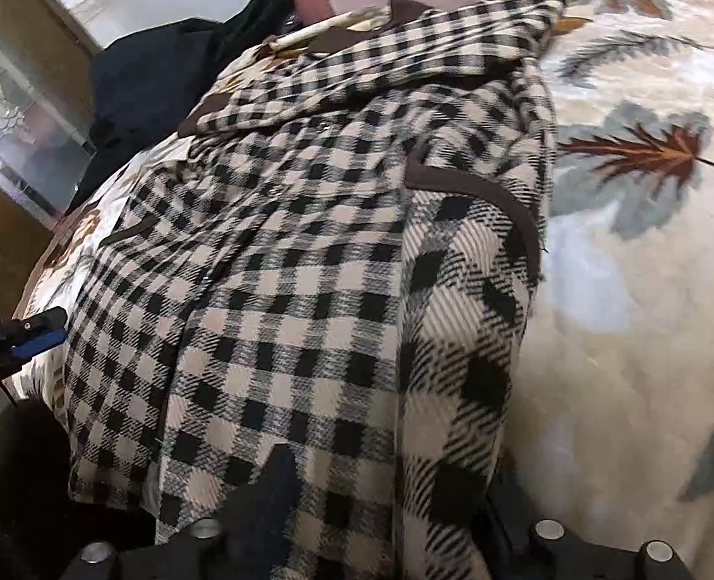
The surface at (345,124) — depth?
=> ~0.293m.
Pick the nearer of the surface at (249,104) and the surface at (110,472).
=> The surface at (110,472).
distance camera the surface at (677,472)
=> ~0.090m.
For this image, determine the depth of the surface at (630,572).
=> ~0.052m.
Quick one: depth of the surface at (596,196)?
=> ~0.174m.
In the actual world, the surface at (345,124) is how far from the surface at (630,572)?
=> ~0.315m.
